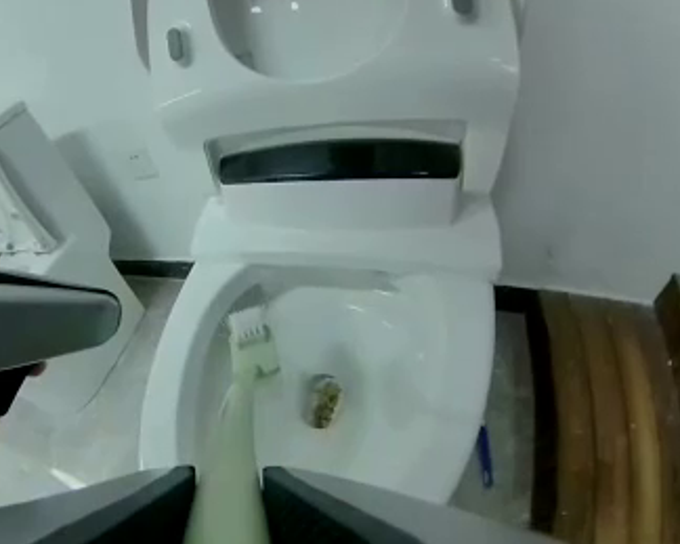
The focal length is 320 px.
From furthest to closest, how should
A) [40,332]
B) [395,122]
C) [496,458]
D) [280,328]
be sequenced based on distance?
[496,458]
[280,328]
[395,122]
[40,332]

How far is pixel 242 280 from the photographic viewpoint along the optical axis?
1.476 feet

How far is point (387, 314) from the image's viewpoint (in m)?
0.51

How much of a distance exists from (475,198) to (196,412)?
425 mm

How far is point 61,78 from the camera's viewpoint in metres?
0.51

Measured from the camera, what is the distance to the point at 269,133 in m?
0.38

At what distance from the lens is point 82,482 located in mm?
526

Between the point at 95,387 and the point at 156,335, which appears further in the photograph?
the point at 156,335

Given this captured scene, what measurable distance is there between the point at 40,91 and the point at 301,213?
78.0 centimetres

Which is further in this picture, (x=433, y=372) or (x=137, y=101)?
(x=137, y=101)

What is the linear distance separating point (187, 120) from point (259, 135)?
9.3 cm

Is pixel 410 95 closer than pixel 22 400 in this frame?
Yes

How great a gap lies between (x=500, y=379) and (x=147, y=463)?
775 mm

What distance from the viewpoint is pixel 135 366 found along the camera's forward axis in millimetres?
789

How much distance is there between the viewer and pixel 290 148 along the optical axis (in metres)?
0.40

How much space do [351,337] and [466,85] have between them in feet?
1.26

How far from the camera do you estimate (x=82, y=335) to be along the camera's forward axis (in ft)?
0.34

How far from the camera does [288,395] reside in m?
0.53

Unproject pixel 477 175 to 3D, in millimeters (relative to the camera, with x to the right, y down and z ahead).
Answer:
(161, -111, 378)

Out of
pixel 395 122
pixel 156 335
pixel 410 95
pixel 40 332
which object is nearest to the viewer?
pixel 40 332

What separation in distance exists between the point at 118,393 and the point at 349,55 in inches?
38.06

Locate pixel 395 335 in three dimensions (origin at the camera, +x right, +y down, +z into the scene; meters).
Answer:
(0.085, 0.092, 0.487)

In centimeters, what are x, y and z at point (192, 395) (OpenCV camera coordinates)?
(-17.0, 14.8, 32.7)
